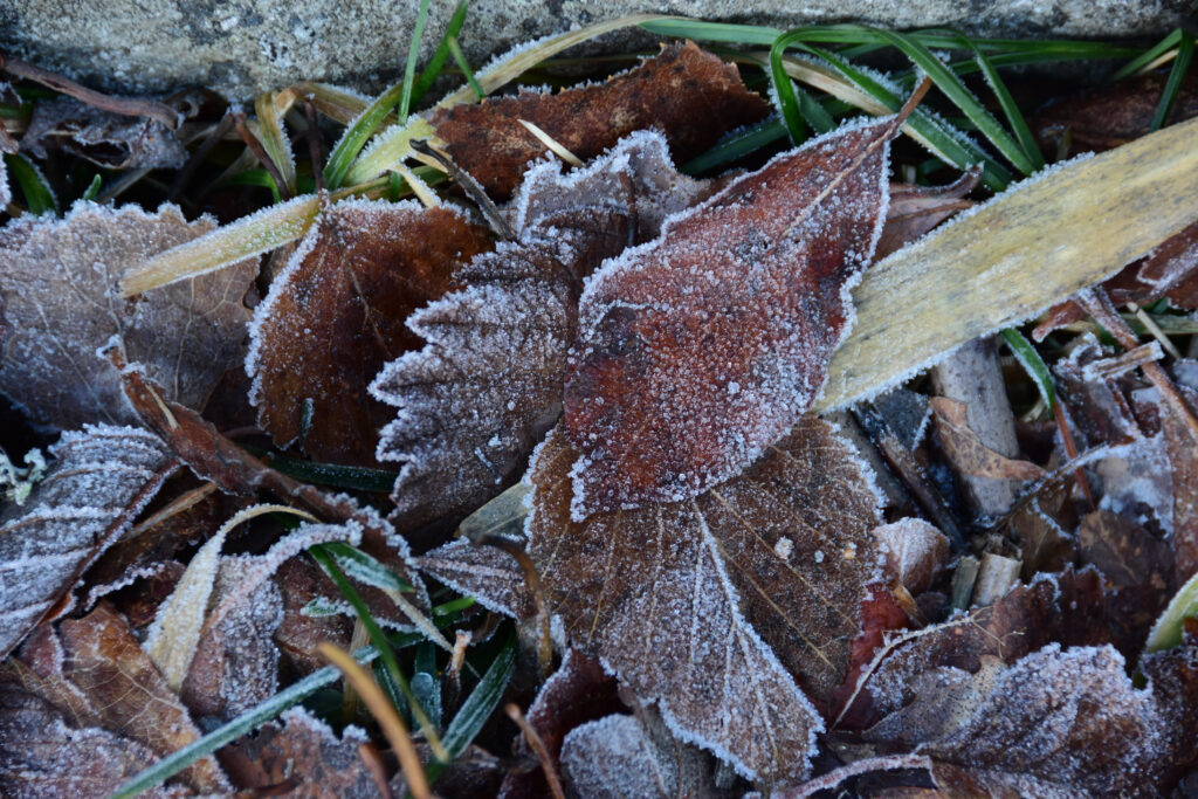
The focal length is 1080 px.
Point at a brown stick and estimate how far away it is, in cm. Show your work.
Location: (261, 155)
Opposite edges: (234, 114), (290, 198)
Size in the image = √((290 - 234)² + (198 - 114)²) = 101 px
True size ≈ 1.5 cm
Distance = focal length × true size / size in the image = 1080 × 1.5 / 101 = 16.0 cm
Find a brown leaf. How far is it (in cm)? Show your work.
Location: (722, 322)
Opposite edges: (576, 516), (892, 117)
Size in the image = √((892 - 576)² + (516 - 117)²) = 509 px
True size ≈ 7.0 cm
Distance = focal length × true size / size in the image = 1080 × 7.0 / 509 = 14.9 cm
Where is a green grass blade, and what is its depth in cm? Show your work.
Location: (376, 640)
Opposite edges: (317, 544), (442, 755)
Size in the image = √((442 - 317)² + (755 - 544)²) = 245 px
True size ≈ 3.2 cm
Distance = focal length × true size / size in the image = 1080 × 3.2 / 245 = 14.1 cm
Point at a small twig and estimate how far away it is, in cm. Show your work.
Location: (468, 190)
Opposite edges: (421, 140), (515, 239)
Size in the image = √((515 - 421)² + (239 - 140)²) = 137 px
True size ≈ 2.0 cm
Distance = focal length × true size / size in the image = 1080 × 2.0 / 137 = 15.8 cm
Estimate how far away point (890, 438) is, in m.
0.17
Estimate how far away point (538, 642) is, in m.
0.15
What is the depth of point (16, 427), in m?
0.16
